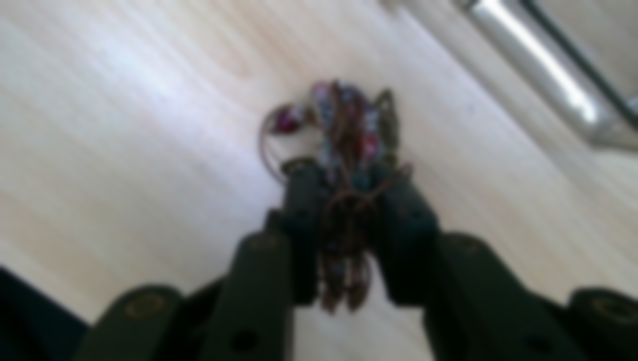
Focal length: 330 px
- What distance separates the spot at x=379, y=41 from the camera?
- 4.8 in.
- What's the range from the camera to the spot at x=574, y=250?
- 5.5 in.
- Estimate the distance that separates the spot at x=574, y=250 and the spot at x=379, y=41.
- 4.7 in.
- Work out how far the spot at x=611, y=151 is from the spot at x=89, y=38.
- 8.2 in.
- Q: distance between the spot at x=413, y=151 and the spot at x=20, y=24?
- 6.1 in.
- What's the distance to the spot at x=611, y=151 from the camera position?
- 5.1 in.
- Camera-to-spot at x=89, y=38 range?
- 4.8 in.
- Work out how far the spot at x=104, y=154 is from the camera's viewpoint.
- 5.2 in.
